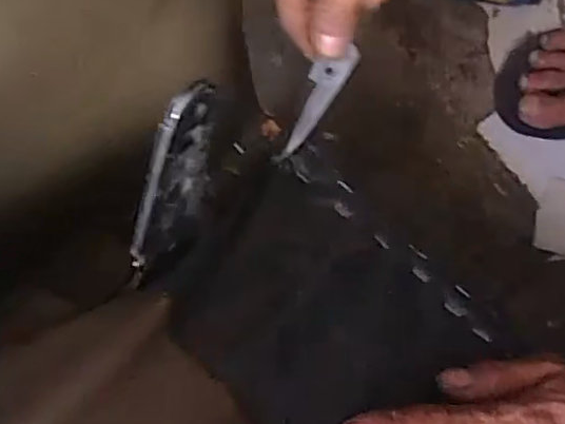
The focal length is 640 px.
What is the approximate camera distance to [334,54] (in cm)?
36.1

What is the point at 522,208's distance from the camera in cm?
58.9

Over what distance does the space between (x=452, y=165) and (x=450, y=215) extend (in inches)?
1.93

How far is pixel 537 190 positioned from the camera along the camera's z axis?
58.7 centimetres

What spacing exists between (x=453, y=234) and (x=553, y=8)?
0.838ft

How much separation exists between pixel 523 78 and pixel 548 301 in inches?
8.24

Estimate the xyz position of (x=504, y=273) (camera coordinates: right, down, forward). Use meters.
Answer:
(0.209, 0.057, 0.582)

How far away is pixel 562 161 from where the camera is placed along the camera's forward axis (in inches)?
22.97

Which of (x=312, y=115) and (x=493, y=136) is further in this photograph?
(x=493, y=136)

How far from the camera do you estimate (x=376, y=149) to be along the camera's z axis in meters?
0.610

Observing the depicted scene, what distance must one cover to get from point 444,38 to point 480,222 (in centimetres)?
19.2

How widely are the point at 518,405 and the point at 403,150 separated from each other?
1.100 ft

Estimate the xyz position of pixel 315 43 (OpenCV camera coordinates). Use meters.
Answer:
(0.020, -0.096, 0.356)

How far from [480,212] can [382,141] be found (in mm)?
116

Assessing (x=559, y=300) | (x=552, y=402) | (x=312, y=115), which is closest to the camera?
(x=552, y=402)

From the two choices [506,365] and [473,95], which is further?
[473,95]

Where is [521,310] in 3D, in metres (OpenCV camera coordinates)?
(0.220, 0.090, 0.571)

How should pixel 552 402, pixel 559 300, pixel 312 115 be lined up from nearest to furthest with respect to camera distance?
pixel 552 402 < pixel 312 115 < pixel 559 300

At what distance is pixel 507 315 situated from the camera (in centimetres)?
57.3

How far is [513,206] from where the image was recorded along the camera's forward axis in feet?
1.937

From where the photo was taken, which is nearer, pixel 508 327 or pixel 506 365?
pixel 506 365

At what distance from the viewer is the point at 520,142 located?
0.591 m

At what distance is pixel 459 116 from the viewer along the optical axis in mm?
602
